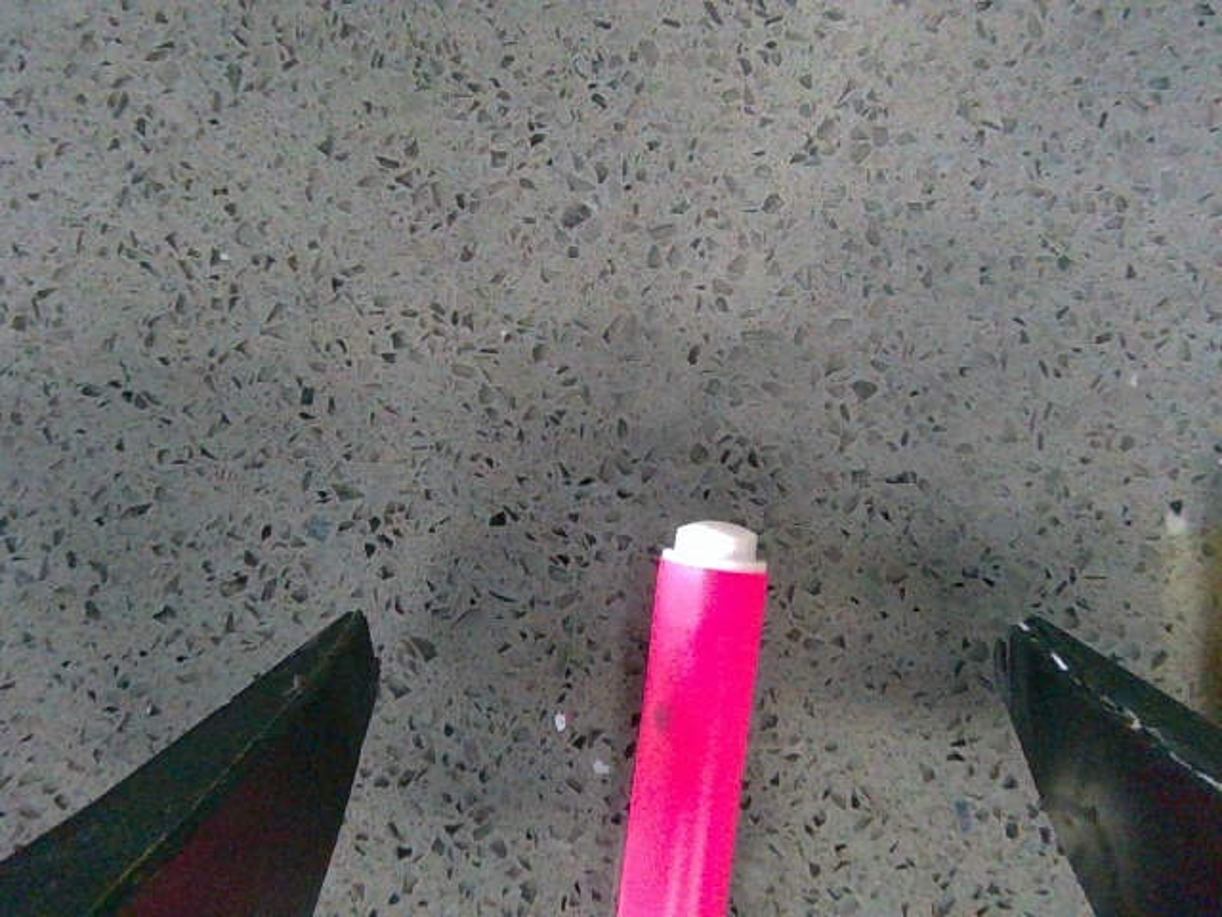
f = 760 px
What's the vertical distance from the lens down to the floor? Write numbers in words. Eleven centimetres
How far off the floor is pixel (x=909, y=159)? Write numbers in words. Zero centimetres
